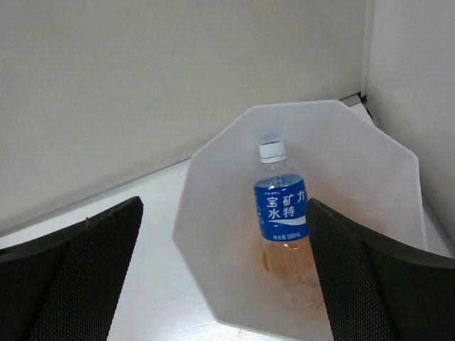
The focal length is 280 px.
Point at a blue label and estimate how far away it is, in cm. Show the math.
Position in the image: (281, 205)
Endpoints: (279, 187), (287, 241)
Apparent span = √((287 - 279)² + (241 - 187)²) = 55 px
Real span ≈ 6.3 cm
Depth = focal length · real span / apparent span = 280 · 6.3 / 55 = 32.1 cm
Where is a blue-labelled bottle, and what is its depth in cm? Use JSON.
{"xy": [280, 191], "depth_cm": 31.4}
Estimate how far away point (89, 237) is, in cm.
9.7
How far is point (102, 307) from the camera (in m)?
0.10
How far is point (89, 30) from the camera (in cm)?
37.3
